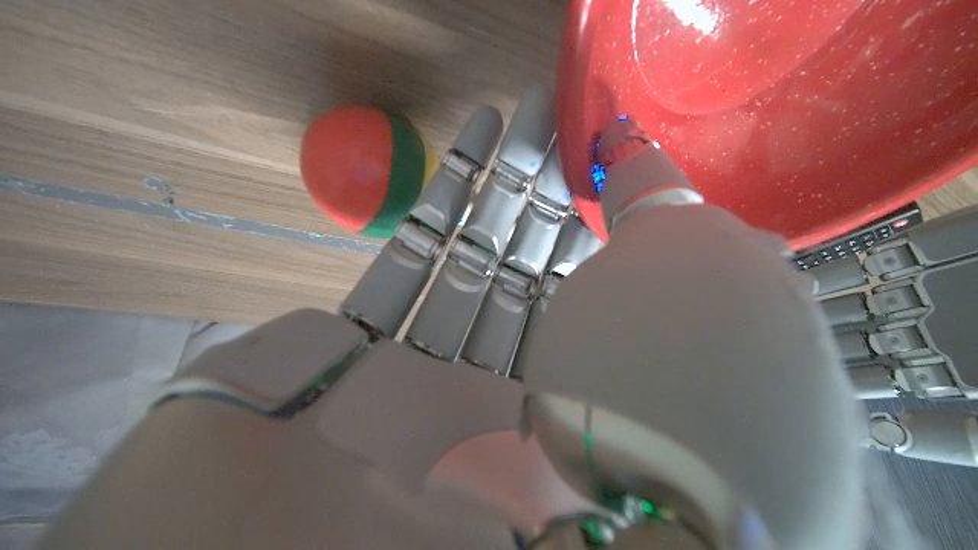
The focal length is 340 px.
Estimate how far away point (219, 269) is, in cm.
31.6
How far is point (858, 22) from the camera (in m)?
0.118
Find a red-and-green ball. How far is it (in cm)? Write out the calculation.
Position in the image: (369, 162)
Edge pixels: (328, 215), (393, 117)
Size in pixels = sqrt((393 - 328)**2 + (215 - 117)**2) = 118 px
Actual size ~ 5.1 cm
Depth = focal length * actual size / size in pixels = 340 * 5.1 / 118 = 14.7 cm
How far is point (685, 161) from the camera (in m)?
0.145
